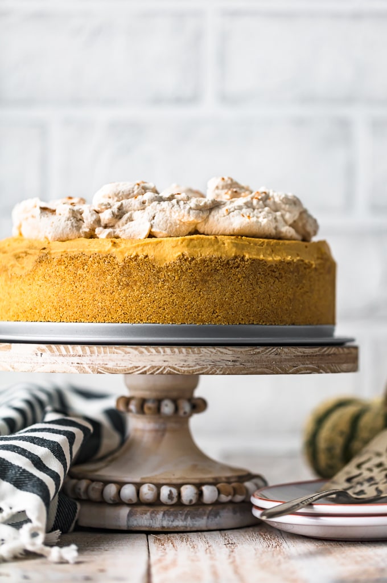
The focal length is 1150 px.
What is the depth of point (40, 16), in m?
1.227
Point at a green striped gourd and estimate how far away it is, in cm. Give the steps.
Pixel: (341, 431)
Edge pixels: (308, 460), (381, 398)
Span in the image = sqrt((381 - 308)^2 + (460 - 398)^2) = 96 px
Physical span ≈ 8.3 cm
Depth = focal length * physical span / span in the image = 1150 * 8.3 / 96 = 99.4 cm
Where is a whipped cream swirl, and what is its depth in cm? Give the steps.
Pixel: (168, 213)
Edge pixels: (12, 216), (305, 211)
Span in the image = sqrt((305 - 12)^2 + (216 - 211)^2) = 293 px
Physical span ≈ 18.5 cm
Depth = focal length * physical span / span in the image = 1150 * 18.5 / 293 = 72.6 cm
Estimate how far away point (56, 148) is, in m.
1.225
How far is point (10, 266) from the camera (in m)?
0.732
